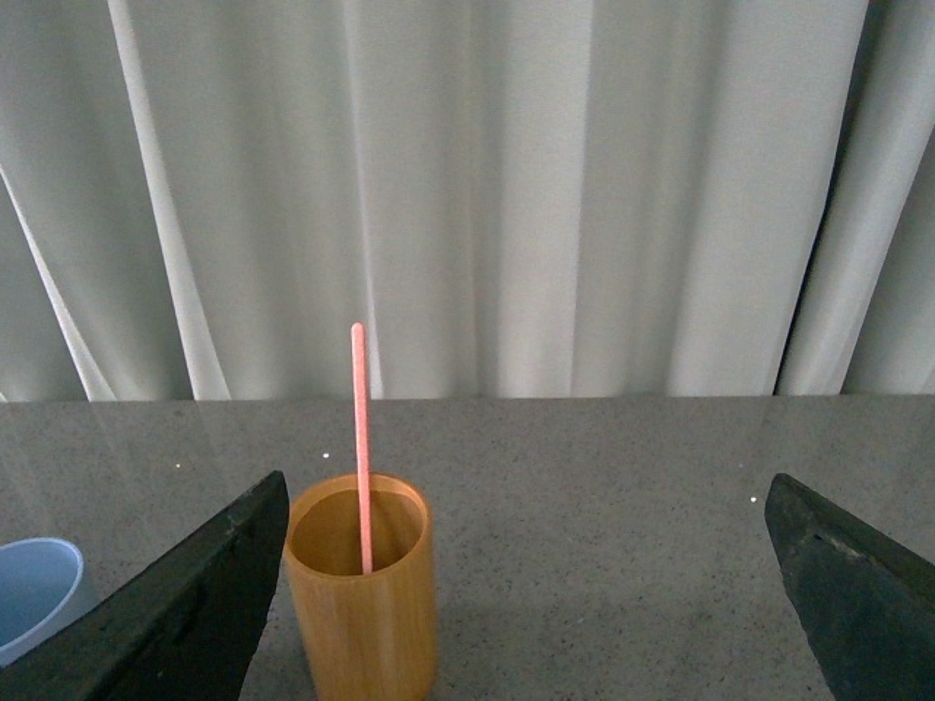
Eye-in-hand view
[request] so is the blue cup left of the tool tip or what
[reply] Yes
[request] If the hand keeps moving straight where it points, how far until the fingertips are level with the blue cup? I need it in cm.
[reply] 14.4
[request] How should the TCP move vertically in its camera image, up or down, to point straight at the blue cup?
[reply] down
